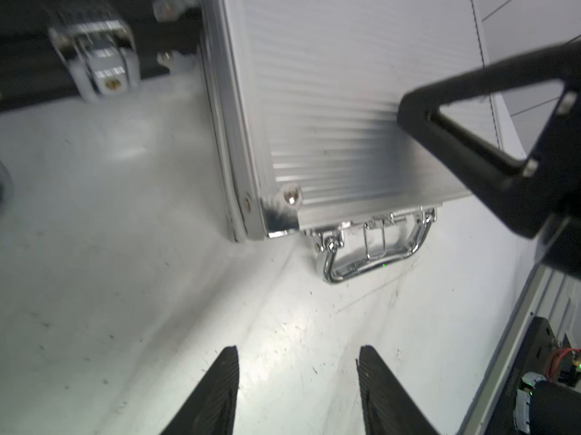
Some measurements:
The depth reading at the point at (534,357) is 11 inches.
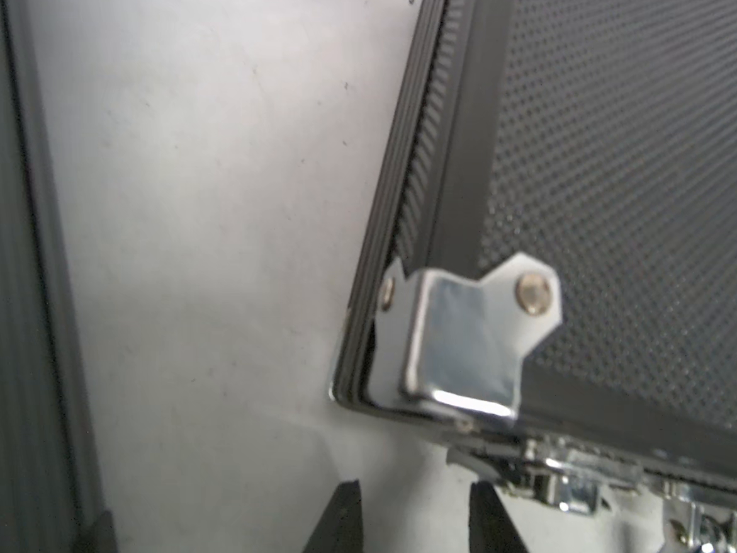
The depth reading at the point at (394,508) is 4 inches.
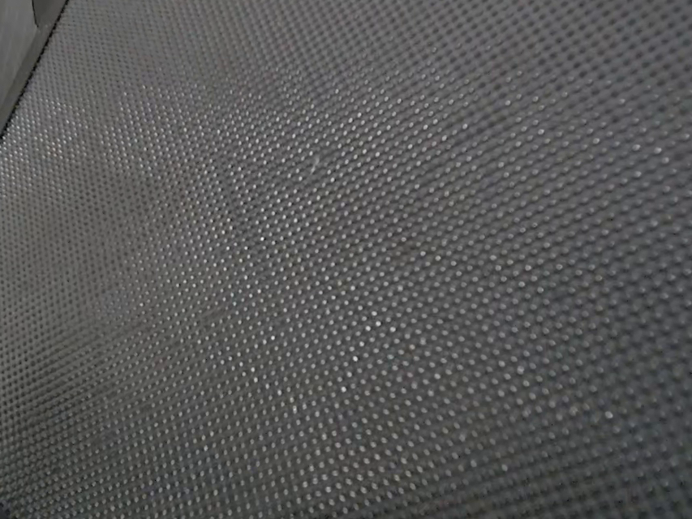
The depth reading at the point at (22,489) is 5 inches.
